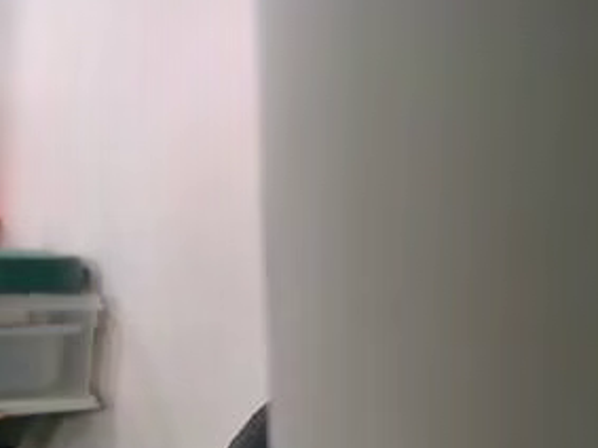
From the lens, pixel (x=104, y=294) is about 978 mm away.
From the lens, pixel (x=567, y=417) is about 59 mm away.
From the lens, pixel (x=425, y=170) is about 58 mm away.
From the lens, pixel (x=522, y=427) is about 59 mm away.
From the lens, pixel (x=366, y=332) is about 60 mm away.
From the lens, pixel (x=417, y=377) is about 59 mm away.
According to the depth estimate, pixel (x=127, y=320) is 950 mm from the camera.
